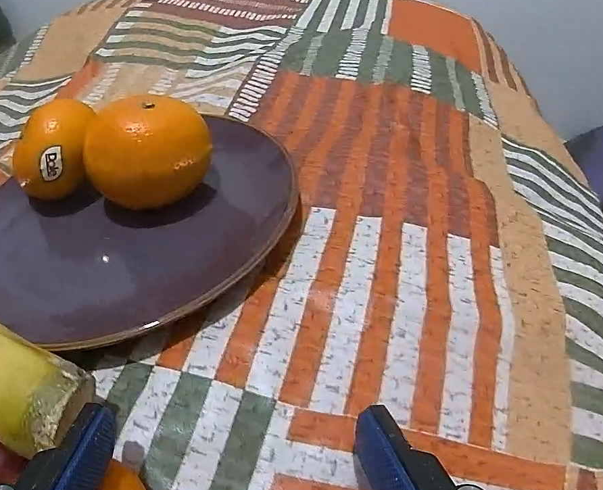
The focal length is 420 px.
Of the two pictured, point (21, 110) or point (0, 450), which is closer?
point (0, 450)

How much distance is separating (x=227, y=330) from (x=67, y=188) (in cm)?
13.7

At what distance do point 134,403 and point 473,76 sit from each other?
44.7cm

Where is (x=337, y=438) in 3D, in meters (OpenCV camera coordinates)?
(0.014, 0.064, 0.131)

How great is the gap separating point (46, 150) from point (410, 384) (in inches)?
8.34

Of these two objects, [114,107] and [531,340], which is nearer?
[531,340]

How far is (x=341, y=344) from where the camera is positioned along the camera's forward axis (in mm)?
157

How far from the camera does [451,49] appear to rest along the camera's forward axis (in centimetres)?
43.3

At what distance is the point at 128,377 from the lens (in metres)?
0.14

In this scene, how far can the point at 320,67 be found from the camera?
355 mm

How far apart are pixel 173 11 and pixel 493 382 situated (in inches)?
19.48

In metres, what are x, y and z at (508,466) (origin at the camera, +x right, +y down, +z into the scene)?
(0.081, 0.076, 0.126)

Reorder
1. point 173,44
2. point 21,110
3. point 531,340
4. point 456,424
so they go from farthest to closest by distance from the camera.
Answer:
point 173,44, point 21,110, point 531,340, point 456,424

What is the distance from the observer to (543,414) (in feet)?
0.46

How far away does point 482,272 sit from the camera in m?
0.19

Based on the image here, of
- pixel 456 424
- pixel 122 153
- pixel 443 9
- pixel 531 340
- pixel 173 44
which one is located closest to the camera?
pixel 456 424

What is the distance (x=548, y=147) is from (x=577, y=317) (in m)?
0.23

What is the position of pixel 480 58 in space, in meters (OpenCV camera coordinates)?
(0.223, -0.231, 0.443)

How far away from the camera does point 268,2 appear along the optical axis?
47.9cm

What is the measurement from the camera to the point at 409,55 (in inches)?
15.19

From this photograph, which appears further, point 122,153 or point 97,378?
point 122,153

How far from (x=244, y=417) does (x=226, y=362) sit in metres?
0.02

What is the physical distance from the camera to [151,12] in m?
0.43
